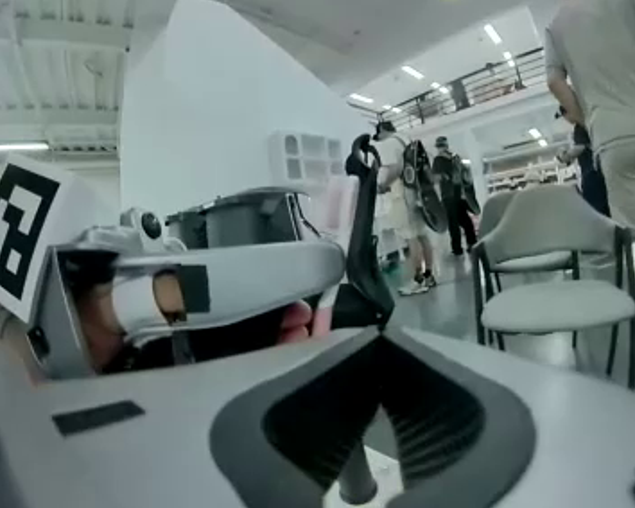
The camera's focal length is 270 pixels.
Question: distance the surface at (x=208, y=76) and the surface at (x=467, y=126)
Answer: approximately 16.4 feet

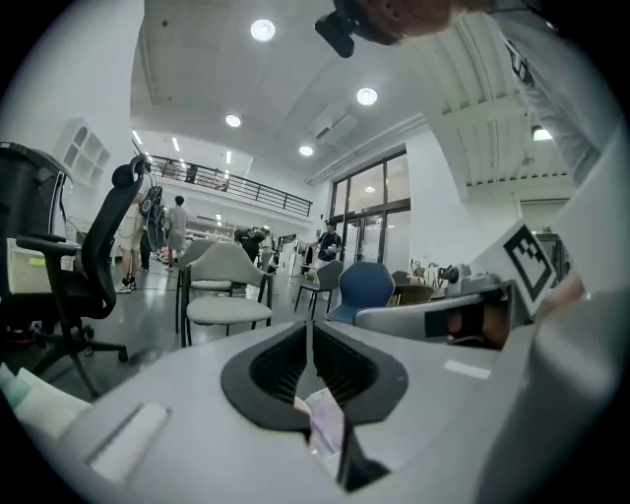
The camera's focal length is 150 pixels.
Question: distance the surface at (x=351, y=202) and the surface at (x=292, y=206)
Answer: approximately 8.6 feet

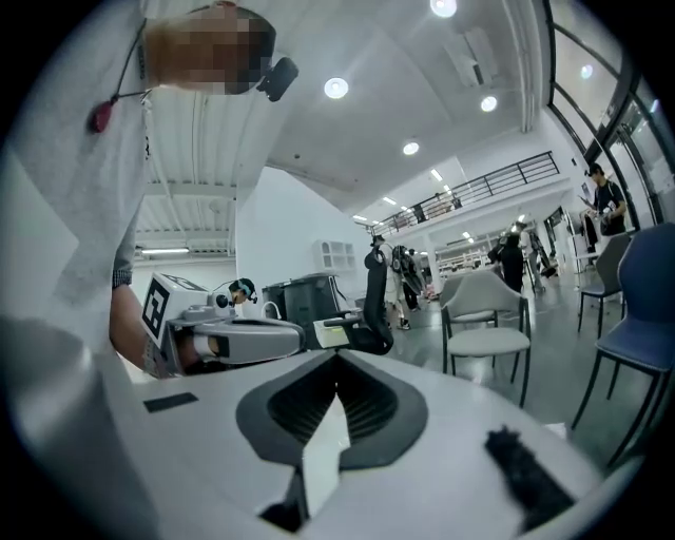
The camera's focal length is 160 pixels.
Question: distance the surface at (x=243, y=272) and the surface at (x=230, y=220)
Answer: approximately 6.2 feet

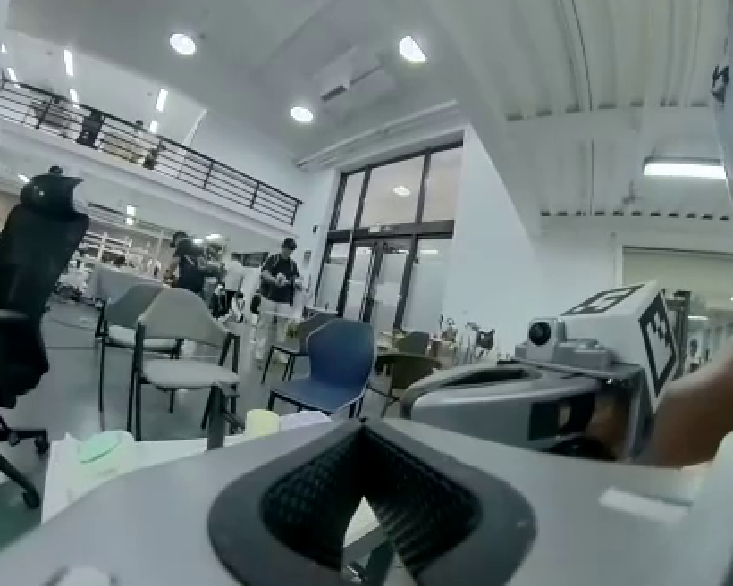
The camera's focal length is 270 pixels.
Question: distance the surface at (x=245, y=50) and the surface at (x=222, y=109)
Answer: approximately 5.0 feet

